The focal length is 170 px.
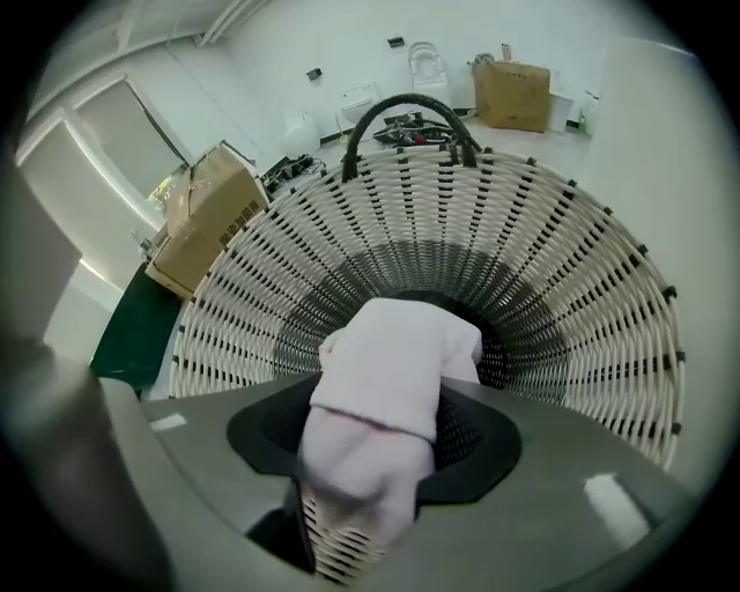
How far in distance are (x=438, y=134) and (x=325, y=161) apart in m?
1.180

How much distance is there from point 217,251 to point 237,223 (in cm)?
20.3

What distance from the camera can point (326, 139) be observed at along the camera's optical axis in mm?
2183

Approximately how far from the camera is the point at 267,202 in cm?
101.0

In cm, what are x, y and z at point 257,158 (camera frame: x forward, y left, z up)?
(196.9, 169.3, 194.3)

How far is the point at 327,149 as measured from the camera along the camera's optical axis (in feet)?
6.226

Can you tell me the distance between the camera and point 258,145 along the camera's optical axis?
74.66 inches

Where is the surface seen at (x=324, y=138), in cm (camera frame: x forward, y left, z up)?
(217.0, 72.1, 235.3)

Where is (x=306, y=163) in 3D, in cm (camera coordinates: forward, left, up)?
(162.7, 70.5, 139.1)

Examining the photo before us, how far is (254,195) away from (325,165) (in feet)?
2.934

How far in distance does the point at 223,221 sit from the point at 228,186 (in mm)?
197

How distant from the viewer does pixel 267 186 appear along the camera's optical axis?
1.509 metres

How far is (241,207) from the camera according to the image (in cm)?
82.3

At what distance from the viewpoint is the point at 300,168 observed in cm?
157.7

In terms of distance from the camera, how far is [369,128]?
1.539 m

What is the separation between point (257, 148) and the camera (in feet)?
6.246
